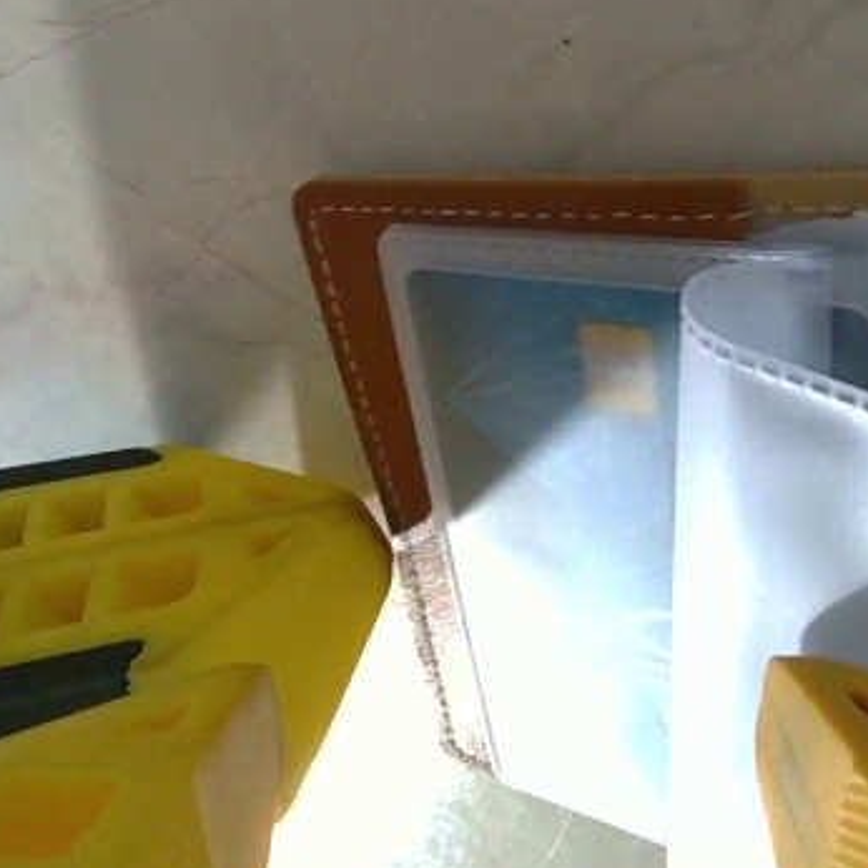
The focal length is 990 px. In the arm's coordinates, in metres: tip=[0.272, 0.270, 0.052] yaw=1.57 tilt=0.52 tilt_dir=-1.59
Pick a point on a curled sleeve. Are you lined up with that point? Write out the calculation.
Curled sleeve: pixel (839, 518)
Going straight down, the gripper lands at: (640, 543)
Error right in the picture ≈ 0.022 m
Error up in the picture ≈ 0.015 m
Picture right, in the arm's axes = (cos(yaw), sin(yaw)) = (cos(1.57), sin(1.57)) = (0.001, 1.000)
Picture up, in the arm's axes = (-sin(yaw), cos(yaw)) = (-1.000, 0.001)
Move = error right · picture right + error up · picture up = 0.022 · (0.001, 1.000) + 0.015 · (-1.000, 0.001) = (-0.015, 0.022) m
New position = tip + move = (0.272, 0.270) + (-0.015, 0.022) = (0.257, 0.292) m
Length of the move = √((-0.015)² + 0.022²) = 0.027 m
Lined up (within 0.02 m)? 0.027 ≥ 0.02, so no
